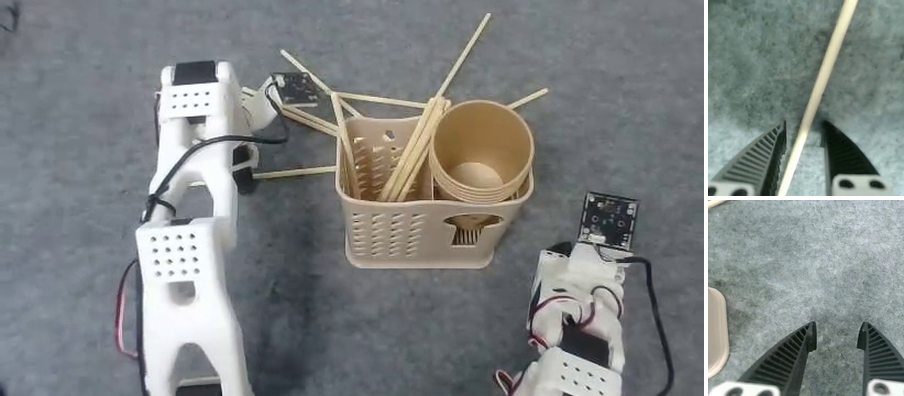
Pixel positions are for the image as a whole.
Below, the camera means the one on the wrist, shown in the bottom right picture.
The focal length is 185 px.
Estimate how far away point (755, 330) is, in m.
0.15
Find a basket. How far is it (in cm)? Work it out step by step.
Pixel: (712, 330)
Opposite edges: (712, 287), (712, 376)
Apparent span = 376 - 287 = 89 px
Physical span ≈ 6.8 cm
Depth = focal length * physical span / apparent span = 185 * 6.8 / 89 = 14.1 cm
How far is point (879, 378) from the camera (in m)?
0.08
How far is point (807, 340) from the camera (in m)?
0.11
